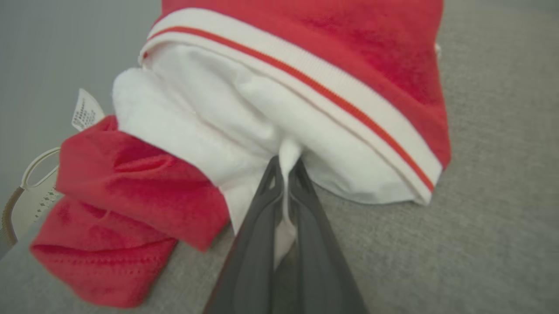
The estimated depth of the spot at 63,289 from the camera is 3.6 inches.
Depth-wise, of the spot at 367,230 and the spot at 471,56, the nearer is the spot at 367,230.
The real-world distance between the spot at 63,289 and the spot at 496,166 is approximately 8.0 inches.
